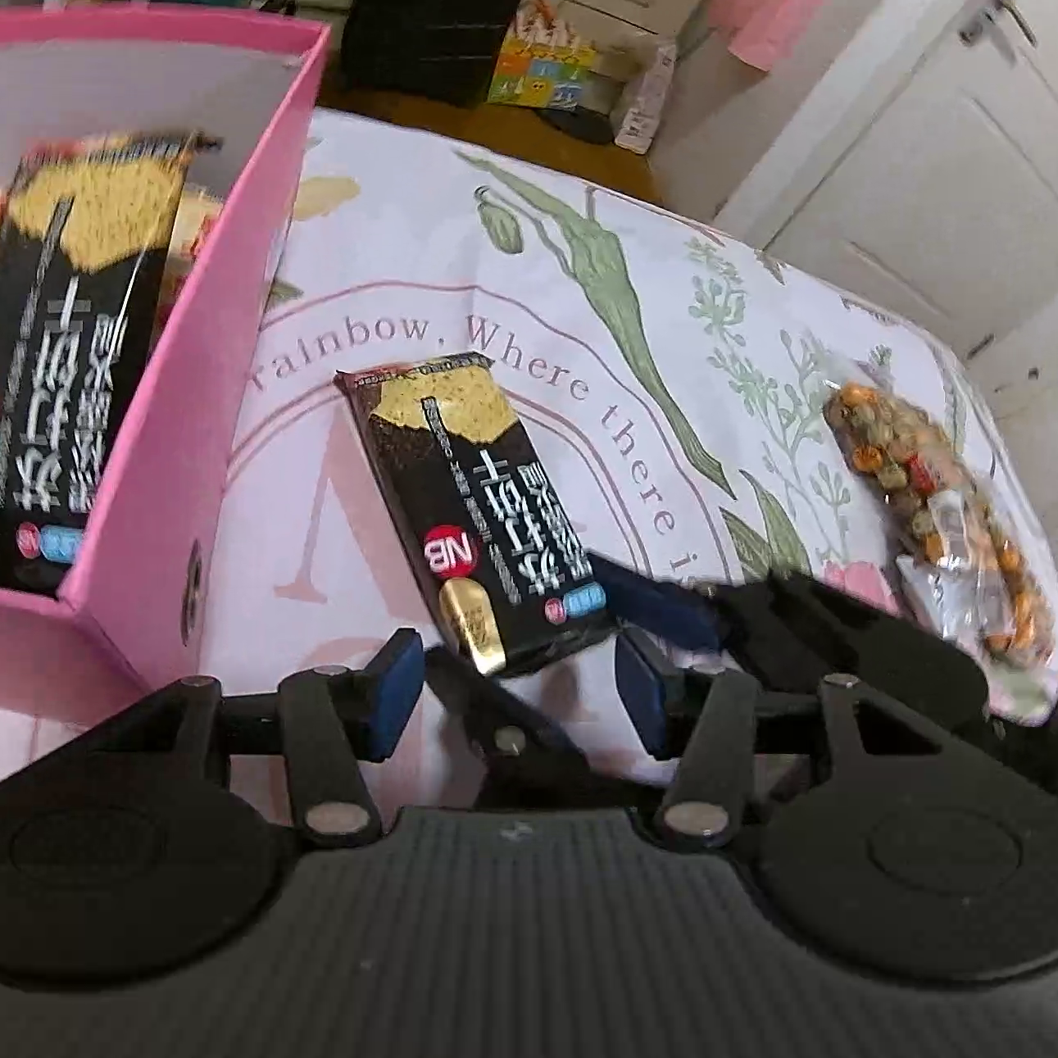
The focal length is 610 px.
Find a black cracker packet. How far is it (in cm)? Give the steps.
Position in the image: (460, 506)
Opposite edges: (401, 545), (544, 467)
Size in pixels = √((544 - 401)² + (545 - 467)²) = 163 px
Real size ≈ 5.4 cm
Depth = focal length · real size / size in pixels = 610 · 5.4 / 163 = 20.2 cm
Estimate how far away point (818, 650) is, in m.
0.152
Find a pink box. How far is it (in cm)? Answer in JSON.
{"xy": [178, 452], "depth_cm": 9.3}
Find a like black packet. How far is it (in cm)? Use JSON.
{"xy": [59, 362], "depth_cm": 10.1}
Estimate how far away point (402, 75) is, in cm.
113.6
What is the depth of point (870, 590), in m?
0.258
